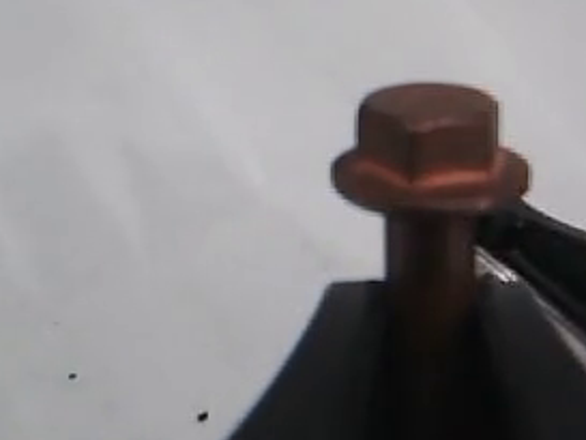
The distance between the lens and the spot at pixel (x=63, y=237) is 38 cm.
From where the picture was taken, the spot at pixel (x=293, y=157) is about 51 cm away.
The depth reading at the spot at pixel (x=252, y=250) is 45 cm.
